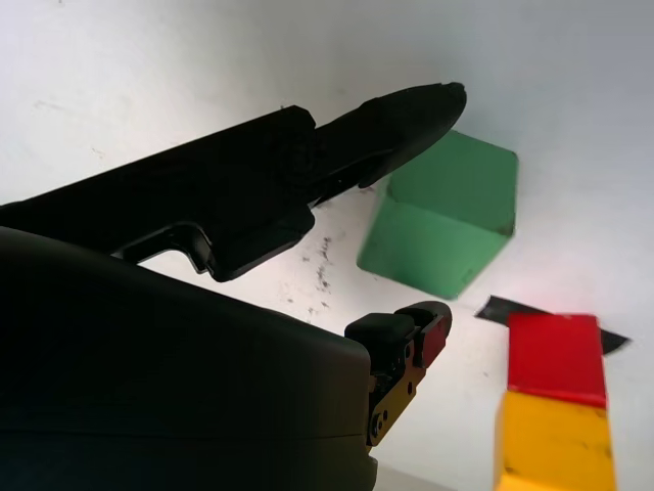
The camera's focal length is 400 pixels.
In a photo editor, should I drag the red block at (555, 350) left or right to bring it horizontally closer to the green block at (444, 222)? Format: JSON
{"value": "left"}
Reading the image from its right edge, does the yellow block at (553, 444) come later than the green block at (444, 222)? Format: JSON
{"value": "no"}
If a grasp were aimed at the exact centre of this view, on which side of the yellow block at (553, 444) would the gripper close, left or right? Format: JSON
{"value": "left"}
Suppose the picture is drawn on a screen starting at its top row. Which shows up first, the yellow block at (553, 444) or the green block at (444, 222)? Format: JSON
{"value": "the green block"}
If the green block at (444, 222) is ranked as less distant from the camera than the red block at (555, 350), is that ranking wrong or correct? Format: JSON
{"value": "correct"}
If a depth map placed the red block at (555, 350) at the distance where the green block at (444, 222) really is, would the mapped distance for the red block at (555, 350) be too low or too high? Format: JSON
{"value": "too low"}
